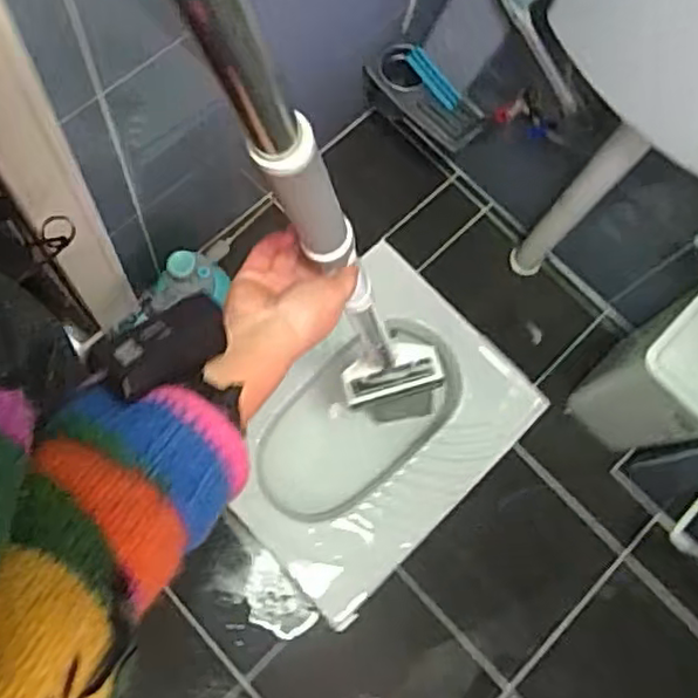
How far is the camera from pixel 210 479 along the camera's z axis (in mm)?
365

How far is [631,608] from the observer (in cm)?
147.3

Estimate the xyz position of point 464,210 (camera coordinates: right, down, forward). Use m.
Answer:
(0.224, -0.279, 1.461)

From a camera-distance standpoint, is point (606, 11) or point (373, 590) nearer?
point (606, 11)

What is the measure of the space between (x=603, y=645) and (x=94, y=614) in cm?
137.8

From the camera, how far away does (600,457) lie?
1.387 m

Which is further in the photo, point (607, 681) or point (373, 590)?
point (607, 681)

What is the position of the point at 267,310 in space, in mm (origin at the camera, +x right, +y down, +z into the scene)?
(-53, -26, 465)

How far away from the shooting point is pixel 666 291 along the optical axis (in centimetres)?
136.0

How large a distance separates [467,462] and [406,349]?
380 millimetres

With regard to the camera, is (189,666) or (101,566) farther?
(189,666)

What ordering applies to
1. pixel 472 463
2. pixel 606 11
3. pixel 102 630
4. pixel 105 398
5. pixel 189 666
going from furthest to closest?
pixel 472 463 > pixel 189 666 > pixel 606 11 > pixel 105 398 > pixel 102 630

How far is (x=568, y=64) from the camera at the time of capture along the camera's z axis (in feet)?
3.246

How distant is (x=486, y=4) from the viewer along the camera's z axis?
106.8cm

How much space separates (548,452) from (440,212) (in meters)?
0.498

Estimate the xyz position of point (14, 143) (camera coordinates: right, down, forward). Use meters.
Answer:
(-0.337, -0.208, 0.711)

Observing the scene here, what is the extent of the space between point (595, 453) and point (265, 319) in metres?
1.071

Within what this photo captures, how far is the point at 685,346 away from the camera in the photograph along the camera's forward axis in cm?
106.9

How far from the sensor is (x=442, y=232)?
145.6cm

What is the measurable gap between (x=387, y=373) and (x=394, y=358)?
2.2 centimetres

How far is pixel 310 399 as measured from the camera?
142.4 cm

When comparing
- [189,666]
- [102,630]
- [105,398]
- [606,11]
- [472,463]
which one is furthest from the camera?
[472,463]

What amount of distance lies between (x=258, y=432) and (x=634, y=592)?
0.792 metres
